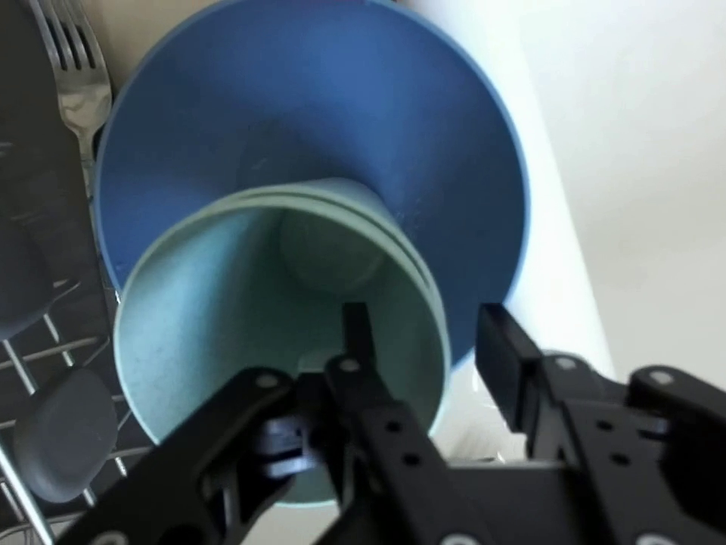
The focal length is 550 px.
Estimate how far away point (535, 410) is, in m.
0.13
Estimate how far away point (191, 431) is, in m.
0.10
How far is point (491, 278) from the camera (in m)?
0.22
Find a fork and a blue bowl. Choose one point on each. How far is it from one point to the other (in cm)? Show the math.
Fork: pixel (73, 50), depth ~ 25.2 cm
Blue bowl: pixel (288, 91), depth ~ 24.5 cm
Offset in the image plane ~ 10.0 cm
Depth offset = 25.2 - 24.5 = 0.7 cm
Distance = sqrt(offset in the image plane**2 + depth offset**2) = sqrt(10.0**2 + 0.7**2) = 10.0 cm
